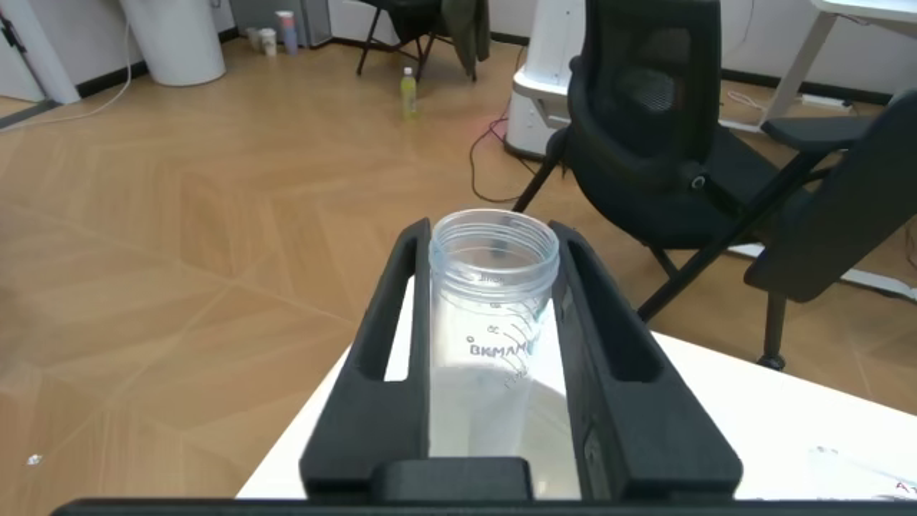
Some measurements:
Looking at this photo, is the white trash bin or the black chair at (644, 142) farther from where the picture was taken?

white trash bin

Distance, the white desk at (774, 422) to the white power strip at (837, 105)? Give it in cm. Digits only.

286.9

